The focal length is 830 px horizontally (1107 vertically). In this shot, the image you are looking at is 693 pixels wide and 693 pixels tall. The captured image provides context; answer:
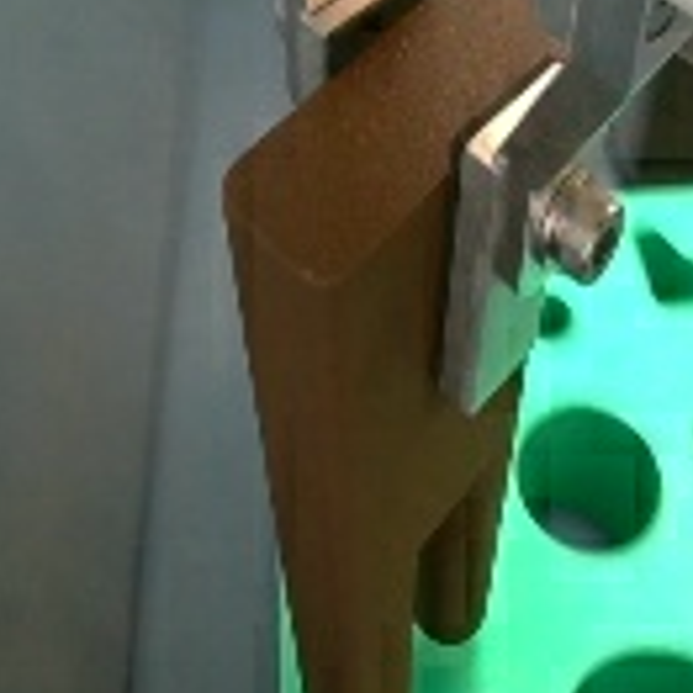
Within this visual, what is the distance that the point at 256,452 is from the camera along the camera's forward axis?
370mm

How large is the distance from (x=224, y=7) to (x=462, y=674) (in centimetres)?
42.2

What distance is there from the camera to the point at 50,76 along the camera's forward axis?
1.370 feet

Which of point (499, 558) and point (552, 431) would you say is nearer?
point (499, 558)

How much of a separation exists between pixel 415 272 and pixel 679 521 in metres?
0.197

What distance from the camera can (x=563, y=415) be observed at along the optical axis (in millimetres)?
317

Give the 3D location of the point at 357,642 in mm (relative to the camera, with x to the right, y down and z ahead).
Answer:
(2, 48, 175)

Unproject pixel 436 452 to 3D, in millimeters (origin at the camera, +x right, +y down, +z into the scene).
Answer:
(18, 16, 164)

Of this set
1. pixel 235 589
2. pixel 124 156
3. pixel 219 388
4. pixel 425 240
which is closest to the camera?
pixel 425 240

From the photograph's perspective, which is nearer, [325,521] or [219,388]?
[325,521]

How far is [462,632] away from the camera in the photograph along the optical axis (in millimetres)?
250

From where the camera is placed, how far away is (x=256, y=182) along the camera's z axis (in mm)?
124

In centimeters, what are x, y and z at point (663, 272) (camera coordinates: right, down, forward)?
(14.1, -2.4, 36.9)

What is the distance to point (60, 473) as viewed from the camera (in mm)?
322

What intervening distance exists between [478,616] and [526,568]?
38mm

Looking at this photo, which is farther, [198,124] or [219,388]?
[198,124]

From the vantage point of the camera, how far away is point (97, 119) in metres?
0.436

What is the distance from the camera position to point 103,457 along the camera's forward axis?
1.122 ft

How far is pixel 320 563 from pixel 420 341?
45 mm

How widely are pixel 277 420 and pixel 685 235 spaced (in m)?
0.277

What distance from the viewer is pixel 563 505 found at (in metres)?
0.342

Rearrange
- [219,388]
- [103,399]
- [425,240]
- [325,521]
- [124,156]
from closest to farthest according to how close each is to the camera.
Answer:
[425,240] < [325,521] < [103,399] < [219,388] < [124,156]

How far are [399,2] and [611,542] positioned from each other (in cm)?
23.8
